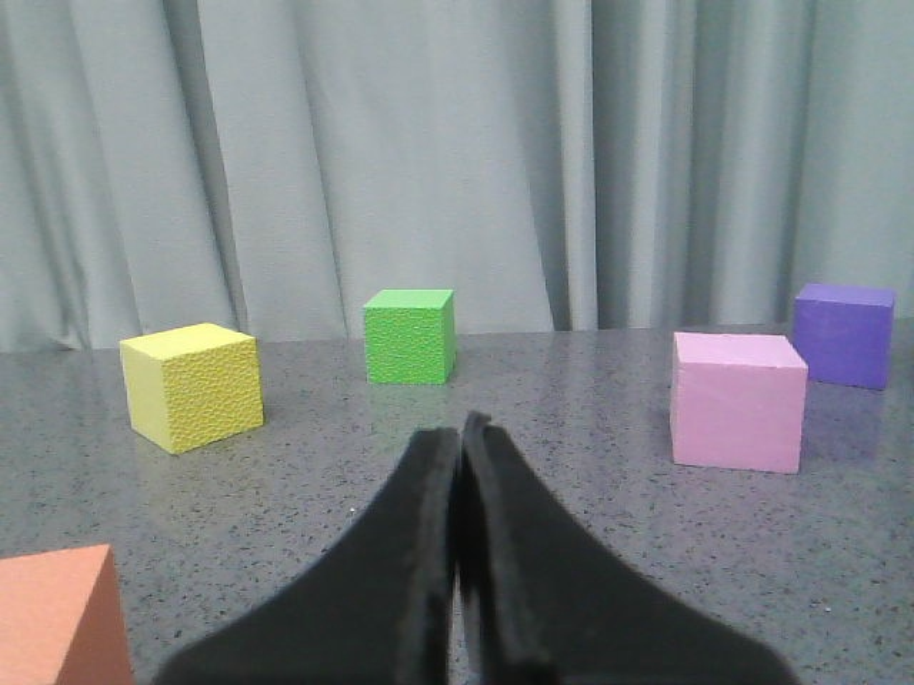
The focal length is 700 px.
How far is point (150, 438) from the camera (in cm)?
43.8
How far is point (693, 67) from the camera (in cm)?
64.1
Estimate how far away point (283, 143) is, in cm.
61.5
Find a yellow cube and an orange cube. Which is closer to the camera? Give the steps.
Yellow cube: at (190, 386), depth ≈ 41.7 cm
Orange cube: at (59, 620), depth ≈ 18.0 cm
Compare the depths: 18.0 < 41.7
Answer: orange cube
